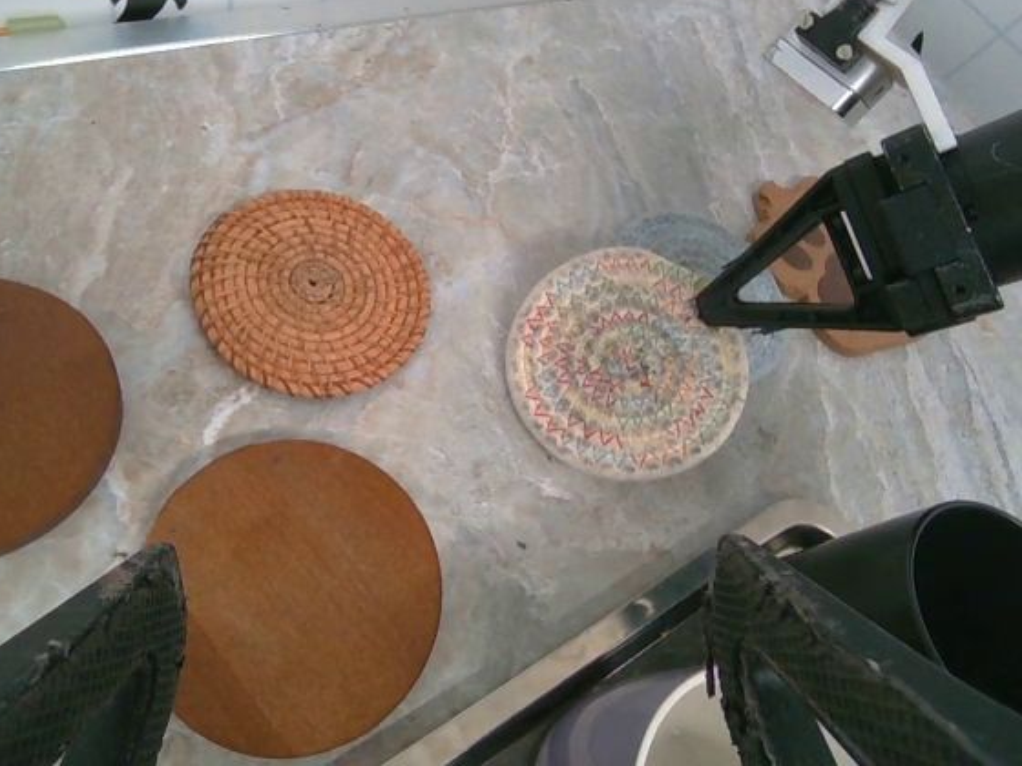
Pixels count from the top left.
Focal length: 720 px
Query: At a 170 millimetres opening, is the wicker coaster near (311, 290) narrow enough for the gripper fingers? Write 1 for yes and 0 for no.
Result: 1
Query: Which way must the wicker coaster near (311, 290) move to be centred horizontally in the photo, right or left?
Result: Right.
